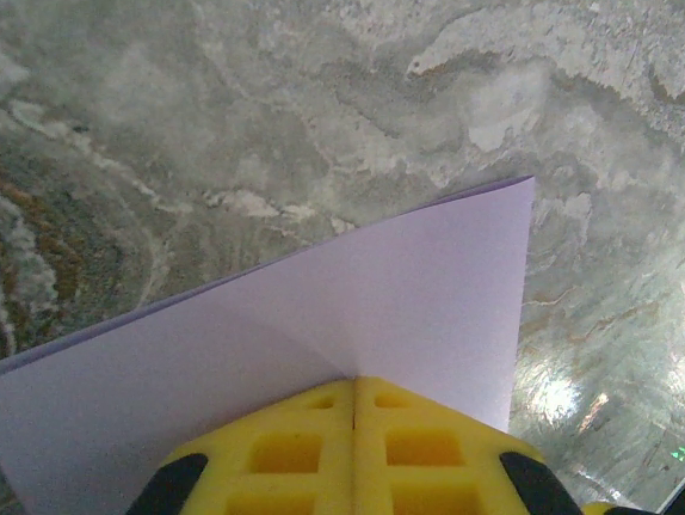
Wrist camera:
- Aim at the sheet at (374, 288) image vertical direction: up
